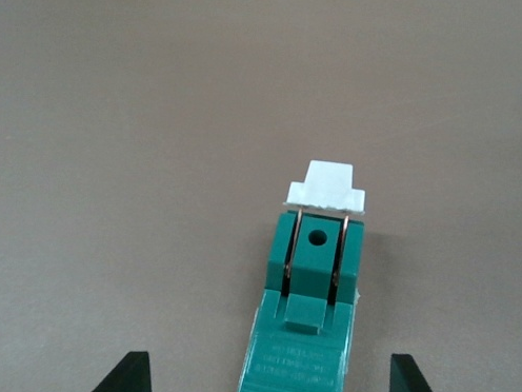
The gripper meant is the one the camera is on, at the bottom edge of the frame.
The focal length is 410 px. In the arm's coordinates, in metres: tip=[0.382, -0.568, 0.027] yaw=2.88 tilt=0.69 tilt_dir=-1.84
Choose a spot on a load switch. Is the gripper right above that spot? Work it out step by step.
Load switch: at (302, 329)
Spot straight below the gripper: (271, 381)
Error right in the picture ~ 0.014 m
Error up in the picture ~ 0.021 m
Picture right, in the arm's axes = (cos(yaw), sin(yaw)) = (cos(2.88), sin(2.88)) = (-0.966, 0.259)
Picture up, in the arm's axes = (-sin(yaw), cos(yaw)) = (-0.259, -0.966)
Move = error right * picture right + error up * picture up = 0.014 * (-0.966, 0.259) + 0.021 * (-0.259, -0.966) = (-0.019, -0.017) m
Goal = tip + move = (0.382, -0.568) + (-0.019, -0.017) = (0.363, -0.585) m
Distance to move = sqrt((-0.019)**2 + (-0.017)**2) = 0.025 m
Lined up (within 0.02 m)? 0.025 >= 0.02, so no
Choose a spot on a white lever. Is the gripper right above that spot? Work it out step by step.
White lever: at (326, 189)
Spot straight below the gripper: (271, 381)
Error right in the picture ~ 0.027 m
Error up in the picture ~ 0.086 m
Picture right, in the arm's axes = (cos(yaw), sin(yaw)) = (cos(2.88), sin(2.88)) = (-0.966, 0.259)
Picture up, in the arm's axes = (-sin(yaw), cos(yaw)) = (-0.259, -0.966)
Move = error right * picture right + error up * picture up = 0.027 * (-0.966, 0.259) + 0.086 * (-0.259, -0.966) = (-0.048, -0.076) m
Goal = tip + move = (0.382, -0.568) + (-0.048, -0.076) = (0.334, -0.644) m
Distance to move = sqrt((-0.048)**2 + (-0.076)**2) = 0.090 m
Lined up (within 0.02 m)? 0.090 >= 0.02, so no
